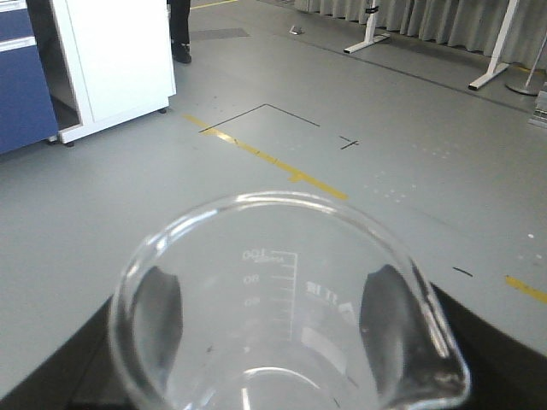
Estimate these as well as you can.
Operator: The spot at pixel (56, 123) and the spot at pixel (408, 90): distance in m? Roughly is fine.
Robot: 2.2 metres
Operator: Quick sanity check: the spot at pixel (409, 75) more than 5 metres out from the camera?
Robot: No
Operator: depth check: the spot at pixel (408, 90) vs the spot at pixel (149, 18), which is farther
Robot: The spot at pixel (408, 90)
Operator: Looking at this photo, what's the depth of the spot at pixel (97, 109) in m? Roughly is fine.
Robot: 2.1 metres
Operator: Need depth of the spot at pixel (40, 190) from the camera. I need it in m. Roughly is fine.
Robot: 1.8 metres
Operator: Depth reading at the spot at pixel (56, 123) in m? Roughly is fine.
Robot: 2.0 metres
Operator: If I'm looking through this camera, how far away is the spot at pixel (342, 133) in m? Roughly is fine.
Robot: 2.4 metres
